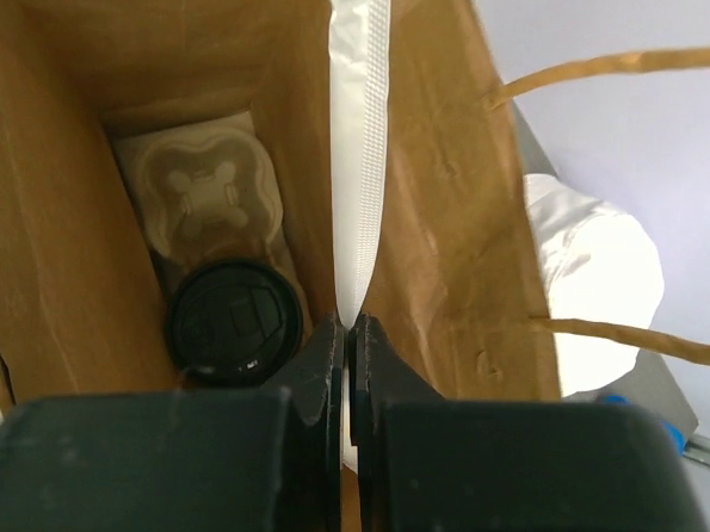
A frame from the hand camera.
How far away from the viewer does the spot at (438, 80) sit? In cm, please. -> 15.6 cm
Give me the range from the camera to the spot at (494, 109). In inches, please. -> 5.6 in
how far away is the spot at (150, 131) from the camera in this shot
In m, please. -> 0.369 m
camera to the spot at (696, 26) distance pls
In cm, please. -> 35.1 cm
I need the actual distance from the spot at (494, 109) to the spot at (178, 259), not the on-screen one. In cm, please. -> 29.6 cm
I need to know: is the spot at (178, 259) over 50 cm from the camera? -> no
